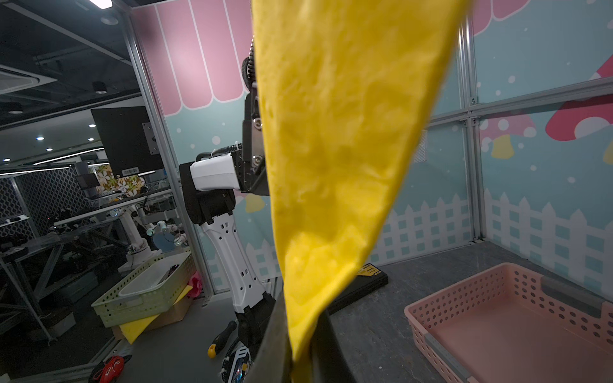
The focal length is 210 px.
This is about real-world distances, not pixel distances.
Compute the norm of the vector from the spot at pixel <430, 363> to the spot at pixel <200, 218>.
52.4cm.
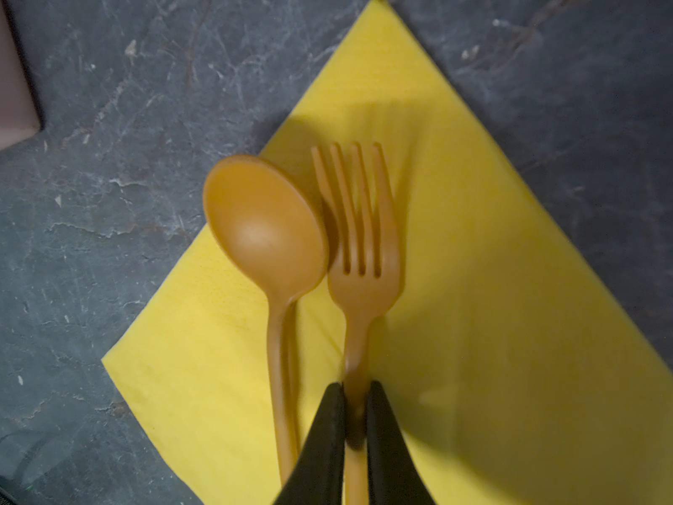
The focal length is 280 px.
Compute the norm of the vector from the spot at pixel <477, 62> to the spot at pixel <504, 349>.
6.9cm.
